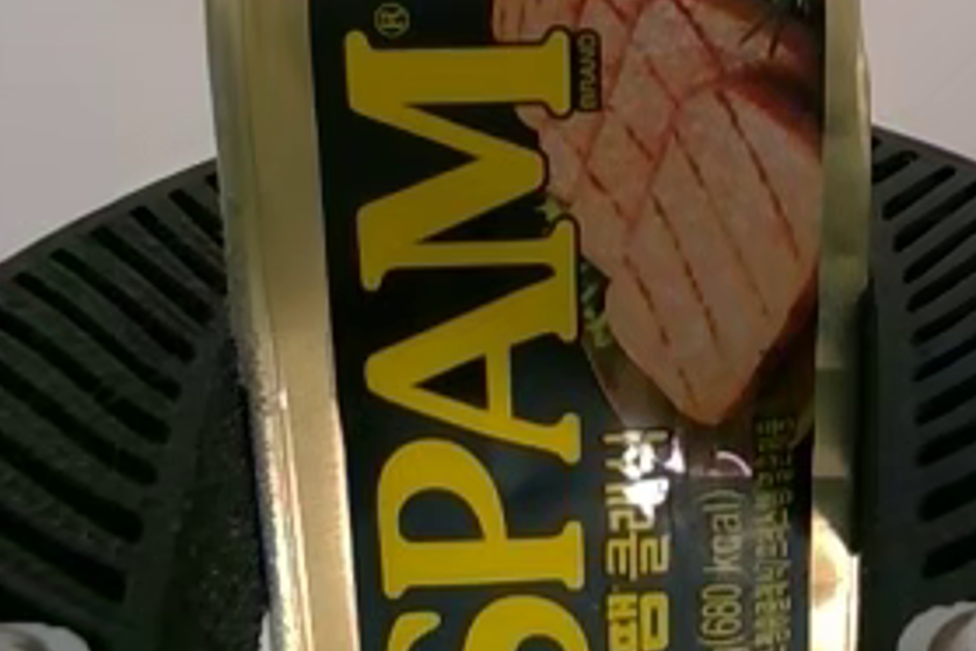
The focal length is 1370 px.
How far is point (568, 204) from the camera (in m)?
0.102
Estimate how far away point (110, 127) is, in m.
0.234
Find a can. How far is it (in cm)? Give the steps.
Location: (540, 78)
Edge pixels: (242, 348), (862, 297)
Apparent size = sqrt((862 - 242)**2 + (348 - 297)**2) = 622 px
Physical size ~ 4.7 cm
Distance from the camera = focal length * physical size / apparent size = 1370 * 4.7 / 622 = 10.4 cm
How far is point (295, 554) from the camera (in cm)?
10.4
